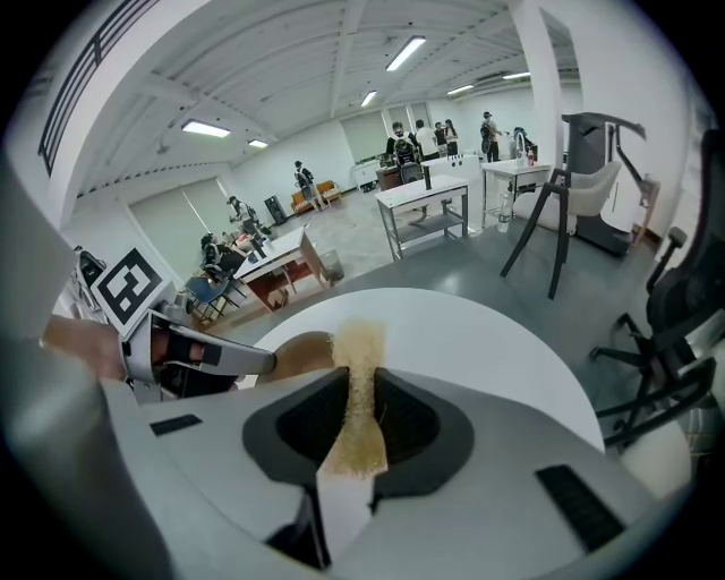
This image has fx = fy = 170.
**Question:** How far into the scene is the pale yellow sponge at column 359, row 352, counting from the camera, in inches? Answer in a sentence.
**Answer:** Along the camera's viewing axis, the pale yellow sponge at column 359, row 352 is 4.1 inches out.

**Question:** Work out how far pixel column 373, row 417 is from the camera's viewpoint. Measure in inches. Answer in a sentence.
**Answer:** The distance from the camera to pixel column 373, row 417 is 3.8 inches.

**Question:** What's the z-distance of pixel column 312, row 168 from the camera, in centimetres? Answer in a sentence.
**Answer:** Along the camera's viewing axis, pixel column 312, row 168 is 483.3 centimetres out.

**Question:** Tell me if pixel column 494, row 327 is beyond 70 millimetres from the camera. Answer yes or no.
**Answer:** Yes

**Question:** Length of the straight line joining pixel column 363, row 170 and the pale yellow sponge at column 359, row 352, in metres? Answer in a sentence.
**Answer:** In the real scene, pixel column 363, row 170 and the pale yellow sponge at column 359, row 352 are separated by 6.365 metres, point to point.

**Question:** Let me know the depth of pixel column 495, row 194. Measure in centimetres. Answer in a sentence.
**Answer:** The z-distance from the camera to pixel column 495, row 194 is 248.9 centimetres.

